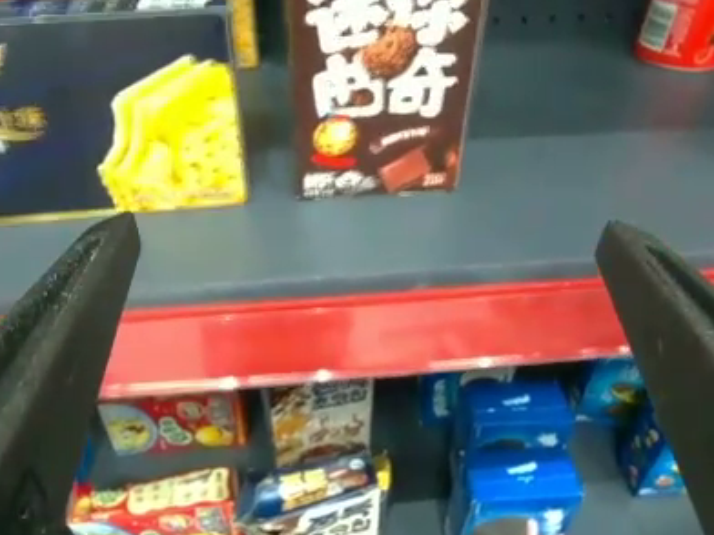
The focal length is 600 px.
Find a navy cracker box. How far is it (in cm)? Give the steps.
Position in the image: (59, 99)
Edge pixels: (44, 1), (57, 216)
Span in pixels = √((57 − 44)² + (216 − 1)²) = 215 px
Actual span ≈ 10.3 cm
Depth = focal length × actual span / span in pixels = 600 × 10.3 / 215 = 28.7 cm
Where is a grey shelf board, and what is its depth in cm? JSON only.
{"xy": [622, 139], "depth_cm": 38.2}
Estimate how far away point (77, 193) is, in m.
0.306
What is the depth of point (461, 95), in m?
0.301
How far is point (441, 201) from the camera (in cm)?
33.0
